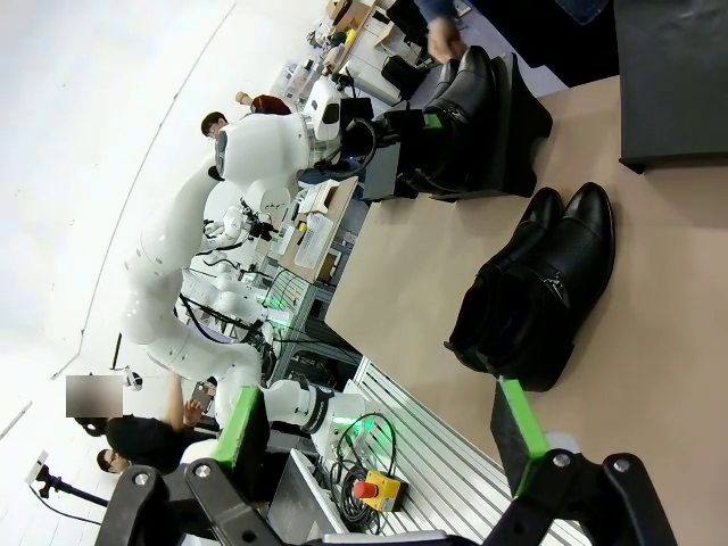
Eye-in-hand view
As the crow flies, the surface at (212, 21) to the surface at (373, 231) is 343 cm.
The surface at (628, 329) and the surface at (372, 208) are 93 cm apart.
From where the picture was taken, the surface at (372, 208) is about 124 cm away.
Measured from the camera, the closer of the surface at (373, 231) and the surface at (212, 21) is the surface at (373, 231).
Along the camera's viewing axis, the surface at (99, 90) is 298 cm out.
